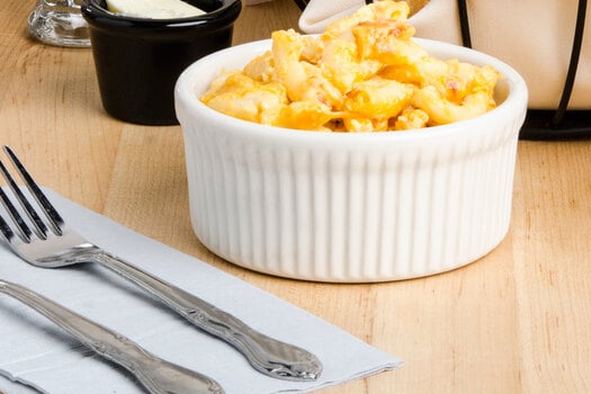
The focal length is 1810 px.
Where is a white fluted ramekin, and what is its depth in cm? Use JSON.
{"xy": [348, 185], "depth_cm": 56.4}
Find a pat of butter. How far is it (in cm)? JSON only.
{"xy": [149, 6], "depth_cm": 70.8}
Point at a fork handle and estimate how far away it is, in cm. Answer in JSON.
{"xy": [223, 324], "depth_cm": 53.9}
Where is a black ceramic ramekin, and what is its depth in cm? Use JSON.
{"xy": [154, 47], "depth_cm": 69.2}
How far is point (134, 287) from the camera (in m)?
0.567
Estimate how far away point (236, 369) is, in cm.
52.3
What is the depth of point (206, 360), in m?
0.528
